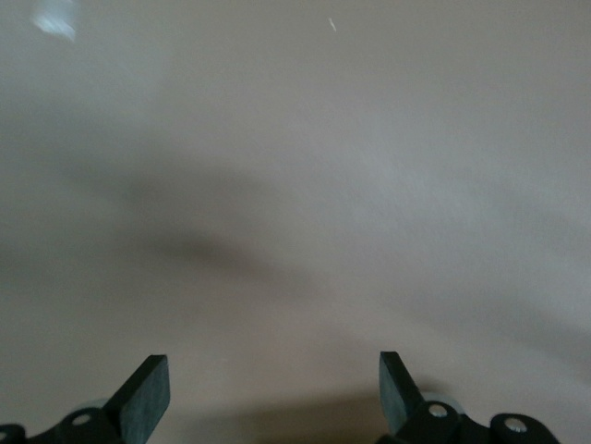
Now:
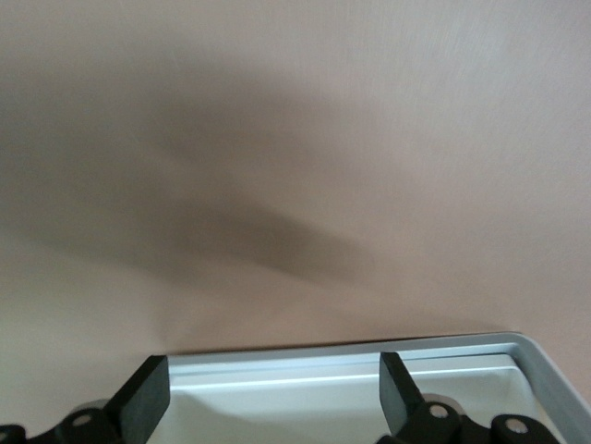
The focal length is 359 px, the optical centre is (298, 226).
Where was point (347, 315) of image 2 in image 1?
out of view
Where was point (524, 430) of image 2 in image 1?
on the gripper
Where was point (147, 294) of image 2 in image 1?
out of view
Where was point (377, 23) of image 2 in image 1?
hidden
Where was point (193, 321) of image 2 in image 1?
out of view
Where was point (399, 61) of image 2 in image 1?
hidden
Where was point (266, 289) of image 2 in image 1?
out of view
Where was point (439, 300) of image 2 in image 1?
out of view
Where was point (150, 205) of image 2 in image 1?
out of view
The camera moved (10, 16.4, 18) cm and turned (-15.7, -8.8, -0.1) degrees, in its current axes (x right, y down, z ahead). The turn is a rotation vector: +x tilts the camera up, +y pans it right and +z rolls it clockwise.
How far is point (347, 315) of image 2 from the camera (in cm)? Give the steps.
In image 1: out of view, so can't triangulate
Depth by eye: about 25.5 cm
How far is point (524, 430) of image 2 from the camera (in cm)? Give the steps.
In image 1: it moves with the camera, so can't triangulate
Depth by eye: about 9.2 cm
